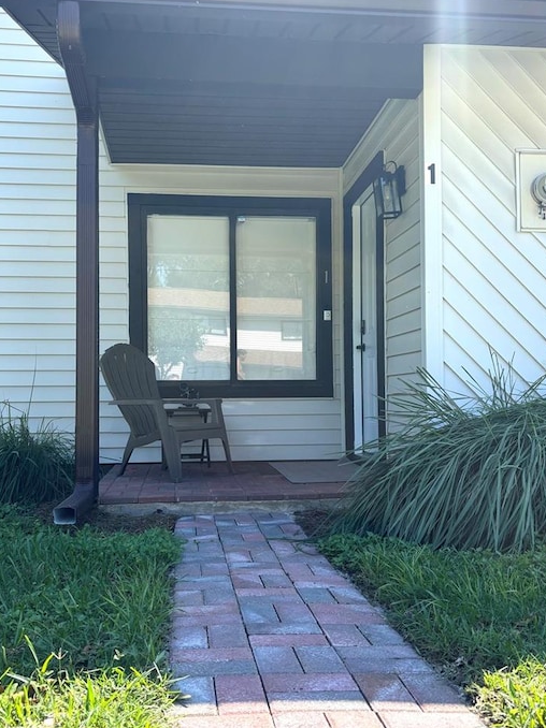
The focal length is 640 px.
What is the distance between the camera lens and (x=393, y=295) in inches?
163

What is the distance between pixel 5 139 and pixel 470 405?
3988mm

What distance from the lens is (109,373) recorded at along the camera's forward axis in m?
4.08

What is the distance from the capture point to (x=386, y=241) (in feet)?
14.2

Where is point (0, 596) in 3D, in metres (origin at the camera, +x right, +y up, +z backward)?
(-0.91, -0.78, -2.10)

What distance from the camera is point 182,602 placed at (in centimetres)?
222

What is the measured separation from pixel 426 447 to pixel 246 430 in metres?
2.54

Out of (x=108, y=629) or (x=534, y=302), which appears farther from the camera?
(x=534, y=302)

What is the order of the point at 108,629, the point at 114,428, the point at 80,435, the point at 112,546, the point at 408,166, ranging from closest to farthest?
the point at 108,629, the point at 112,546, the point at 80,435, the point at 408,166, the point at 114,428

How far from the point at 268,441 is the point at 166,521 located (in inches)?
78.6

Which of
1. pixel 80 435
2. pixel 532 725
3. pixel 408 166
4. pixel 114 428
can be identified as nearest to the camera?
pixel 532 725

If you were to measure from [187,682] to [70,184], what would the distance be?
4285mm

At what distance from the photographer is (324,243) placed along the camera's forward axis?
216 inches

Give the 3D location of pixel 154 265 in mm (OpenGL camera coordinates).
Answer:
(-1003, 828, -5346)

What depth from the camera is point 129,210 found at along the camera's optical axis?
17.1ft

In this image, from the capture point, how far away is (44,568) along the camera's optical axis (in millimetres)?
2395

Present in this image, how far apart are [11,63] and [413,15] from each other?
3344 mm

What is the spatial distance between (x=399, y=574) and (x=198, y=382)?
3.22 meters

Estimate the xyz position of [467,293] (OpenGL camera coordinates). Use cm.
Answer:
(110, 40, -365)

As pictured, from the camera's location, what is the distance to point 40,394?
5.00 m

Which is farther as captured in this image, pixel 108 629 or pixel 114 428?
pixel 114 428

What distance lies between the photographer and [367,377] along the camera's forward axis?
515 centimetres

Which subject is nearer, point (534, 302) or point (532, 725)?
point (532, 725)
